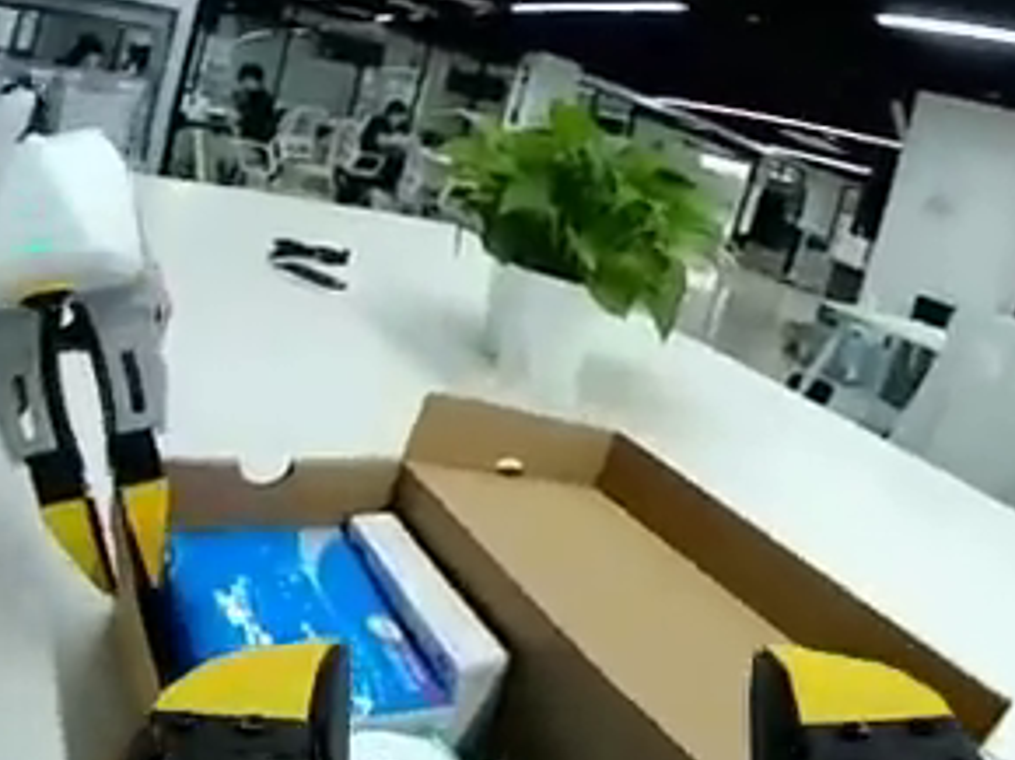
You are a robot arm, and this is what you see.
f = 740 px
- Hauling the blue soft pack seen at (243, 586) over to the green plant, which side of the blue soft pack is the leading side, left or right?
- right
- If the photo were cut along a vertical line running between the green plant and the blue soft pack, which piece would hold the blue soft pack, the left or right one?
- left
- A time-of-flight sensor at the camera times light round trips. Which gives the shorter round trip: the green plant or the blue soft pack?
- the blue soft pack
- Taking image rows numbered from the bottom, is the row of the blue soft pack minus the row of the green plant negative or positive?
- negative
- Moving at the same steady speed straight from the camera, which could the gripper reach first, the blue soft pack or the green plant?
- the blue soft pack
